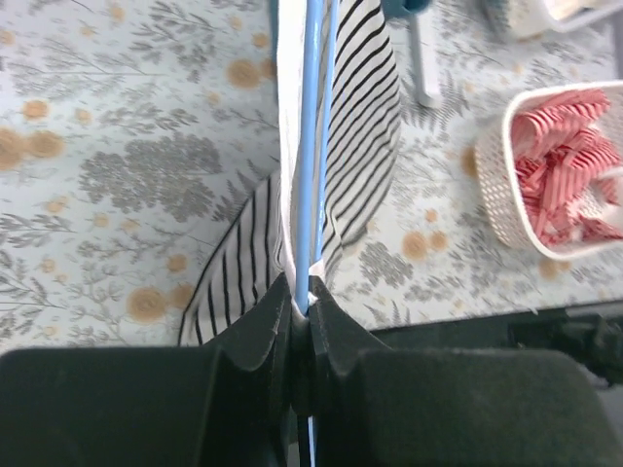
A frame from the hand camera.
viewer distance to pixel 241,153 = 47.4 cm.
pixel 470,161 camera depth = 59.1 cm.
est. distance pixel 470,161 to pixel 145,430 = 63.7 cm.
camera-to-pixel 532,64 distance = 65.5 cm.
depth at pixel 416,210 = 55.0 cm.
